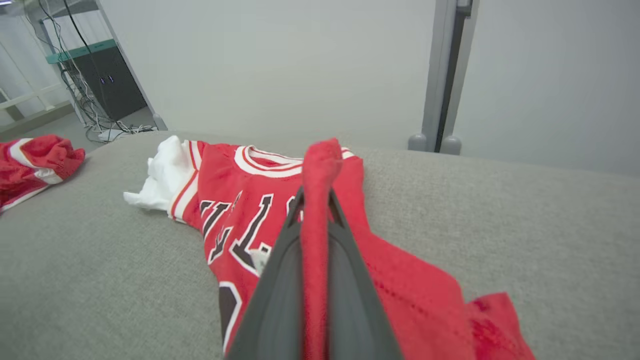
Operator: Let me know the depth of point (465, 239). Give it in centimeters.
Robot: approximately 18.1 cm
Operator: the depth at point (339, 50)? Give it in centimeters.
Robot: approximately 53.6 cm
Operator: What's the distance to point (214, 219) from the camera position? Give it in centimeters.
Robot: approximately 20.0 cm
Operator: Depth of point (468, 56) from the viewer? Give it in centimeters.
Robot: approximately 44.8 cm
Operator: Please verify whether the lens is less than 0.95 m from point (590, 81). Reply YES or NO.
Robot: YES
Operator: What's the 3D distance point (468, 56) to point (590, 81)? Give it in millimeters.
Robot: approximately 200 mm
